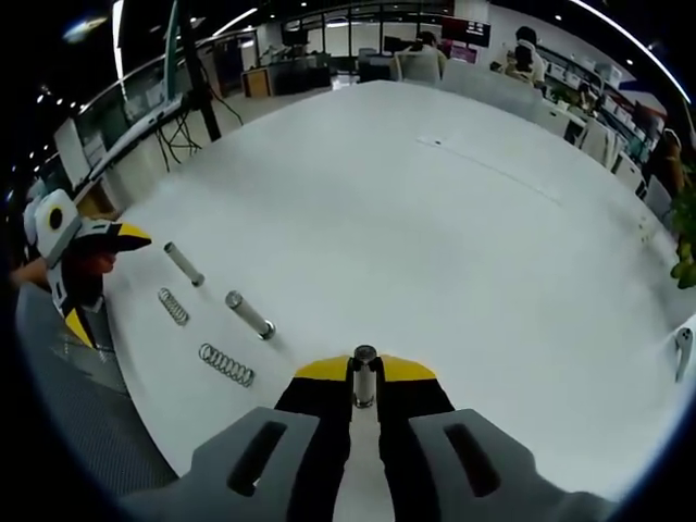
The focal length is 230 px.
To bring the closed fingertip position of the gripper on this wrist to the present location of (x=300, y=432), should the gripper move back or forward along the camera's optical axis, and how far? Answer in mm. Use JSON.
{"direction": "back", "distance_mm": 77}

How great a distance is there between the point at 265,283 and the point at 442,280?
16.2 cm

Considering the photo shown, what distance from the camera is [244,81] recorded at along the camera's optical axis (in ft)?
10.254

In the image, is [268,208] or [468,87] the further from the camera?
[468,87]

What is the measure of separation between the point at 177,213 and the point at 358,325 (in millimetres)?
341

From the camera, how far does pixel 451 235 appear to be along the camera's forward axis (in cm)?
23.0

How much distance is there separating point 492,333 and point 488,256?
0.281 feet

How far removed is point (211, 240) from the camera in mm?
244

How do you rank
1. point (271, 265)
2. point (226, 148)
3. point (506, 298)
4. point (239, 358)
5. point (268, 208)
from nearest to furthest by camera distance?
point (239, 358)
point (506, 298)
point (271, 265)
point (268, 208)
point (226, 148)

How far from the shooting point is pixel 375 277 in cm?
20.2

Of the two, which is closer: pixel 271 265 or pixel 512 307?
pixel 512 307

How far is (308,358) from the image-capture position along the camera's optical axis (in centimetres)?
15.9

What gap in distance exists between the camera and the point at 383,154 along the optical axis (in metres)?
0.347

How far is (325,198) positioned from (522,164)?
0.396 metres

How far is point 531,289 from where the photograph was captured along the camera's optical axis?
0.181 meters

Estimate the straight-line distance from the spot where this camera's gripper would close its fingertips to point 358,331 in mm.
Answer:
47

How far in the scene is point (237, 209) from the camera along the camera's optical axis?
278 millimetres

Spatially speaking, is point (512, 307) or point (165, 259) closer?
point (512, 307)

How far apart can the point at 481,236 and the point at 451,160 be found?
0.587 ft

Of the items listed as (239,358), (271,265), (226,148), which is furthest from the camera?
(226,148)

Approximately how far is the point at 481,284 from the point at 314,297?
15.1cm

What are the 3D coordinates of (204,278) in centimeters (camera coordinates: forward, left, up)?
(20.9, 16.2, -2.2)

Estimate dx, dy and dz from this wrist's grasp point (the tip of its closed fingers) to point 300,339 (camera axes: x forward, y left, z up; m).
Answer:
(0.043, 0.047, -0.002)

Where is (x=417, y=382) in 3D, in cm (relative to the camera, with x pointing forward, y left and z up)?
(8.0, -2.4, -4.9)

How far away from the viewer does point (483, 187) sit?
28.8 cm

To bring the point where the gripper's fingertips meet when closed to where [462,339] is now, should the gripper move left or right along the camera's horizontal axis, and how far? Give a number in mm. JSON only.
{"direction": "right", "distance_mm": 80}

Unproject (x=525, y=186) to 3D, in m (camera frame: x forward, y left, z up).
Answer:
(0.296, -0.285, 0.121)
